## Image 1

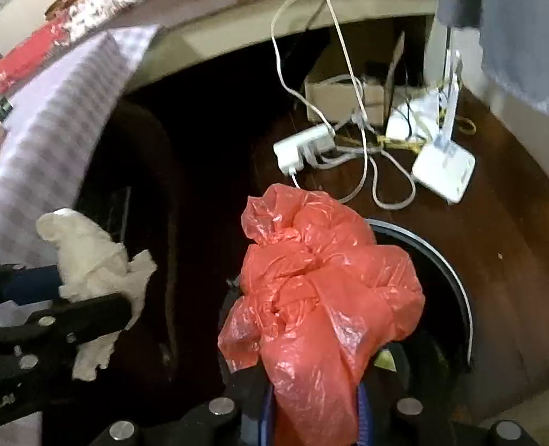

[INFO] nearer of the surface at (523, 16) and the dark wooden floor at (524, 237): the surface at (523, 16)
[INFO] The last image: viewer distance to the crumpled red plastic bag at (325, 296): 9.3 cm
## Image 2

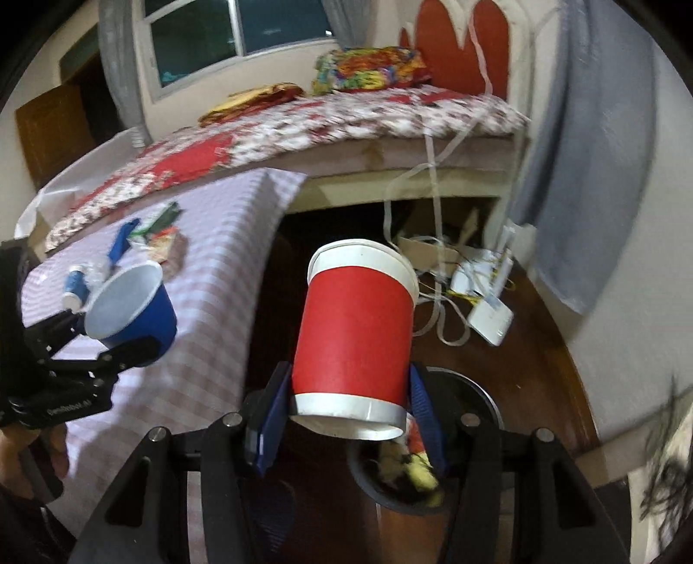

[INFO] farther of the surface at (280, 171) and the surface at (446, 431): the surface at (280, 171)
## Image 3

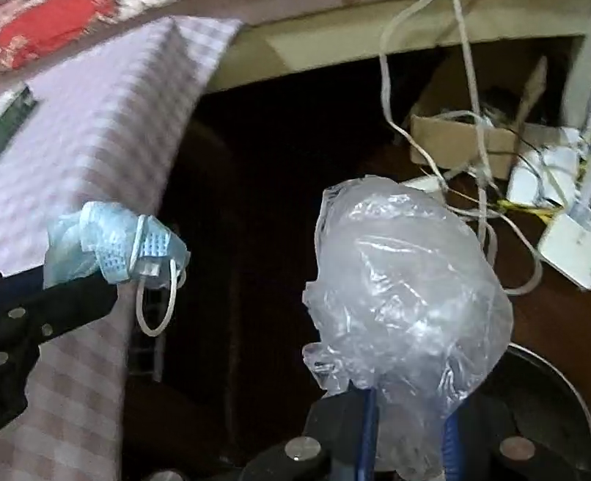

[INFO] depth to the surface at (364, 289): 10.6 cm
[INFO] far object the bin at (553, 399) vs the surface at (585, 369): the surface at (585, 369)
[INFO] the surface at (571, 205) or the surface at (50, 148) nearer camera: the surface at (50, 148)
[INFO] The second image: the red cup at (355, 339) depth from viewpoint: 10.2 cm
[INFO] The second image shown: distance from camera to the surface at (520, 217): 49.3 cm
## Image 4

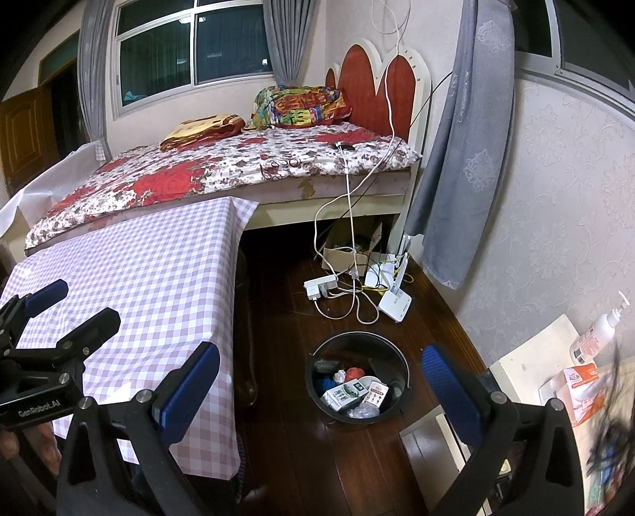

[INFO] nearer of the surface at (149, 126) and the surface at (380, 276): the surface at (380, 276)
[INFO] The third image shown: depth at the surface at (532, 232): 69.7 cm
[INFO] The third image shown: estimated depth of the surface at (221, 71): 70.3 cm
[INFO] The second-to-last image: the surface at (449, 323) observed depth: 9.5 cm
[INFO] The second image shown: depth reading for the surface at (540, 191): 42.4 cm
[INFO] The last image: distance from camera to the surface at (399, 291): 96.5 cm
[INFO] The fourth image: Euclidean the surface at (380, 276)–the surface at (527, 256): 64.1 cm
